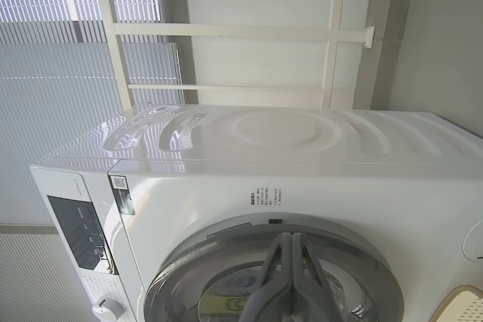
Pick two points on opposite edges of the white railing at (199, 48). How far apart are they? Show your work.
Physical size: about 77.9 cm
Opposite edges: (109, 48), (336, 48)
Size in pixels = 336 - 109 = 227 px
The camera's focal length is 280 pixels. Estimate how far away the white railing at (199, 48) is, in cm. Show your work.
Distance = focal length * physical size / size in pixels = 280 * 77.9 / 227 = 96.1 cm
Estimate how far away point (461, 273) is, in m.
0.49
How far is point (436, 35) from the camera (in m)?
0.74
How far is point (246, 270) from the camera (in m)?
0.45
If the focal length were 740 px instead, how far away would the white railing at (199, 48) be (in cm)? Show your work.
Distance = focal length * physical size / size in pixels = 740 * 77.9 / 227 = 253.9 cm
